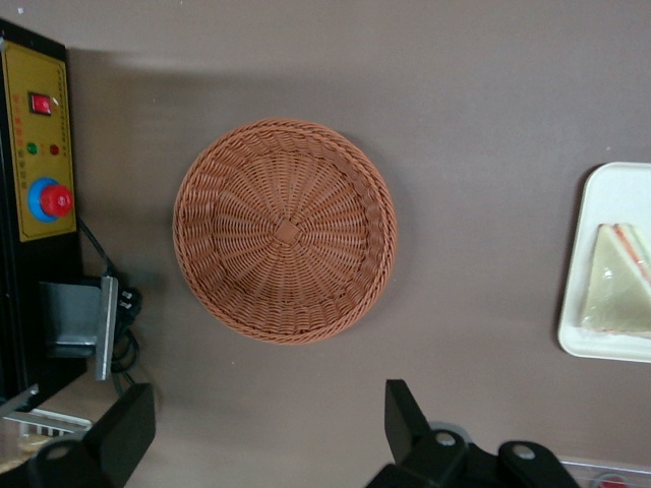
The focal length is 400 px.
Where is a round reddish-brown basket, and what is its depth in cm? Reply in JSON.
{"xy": [286, 216], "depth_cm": 54.3}
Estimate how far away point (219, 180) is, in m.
0.532
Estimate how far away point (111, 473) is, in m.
0.110
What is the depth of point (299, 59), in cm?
51.5
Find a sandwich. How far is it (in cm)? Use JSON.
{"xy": [617, 300], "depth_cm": 52.9}
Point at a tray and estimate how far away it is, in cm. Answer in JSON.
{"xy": [617, 188], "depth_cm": 50.5}
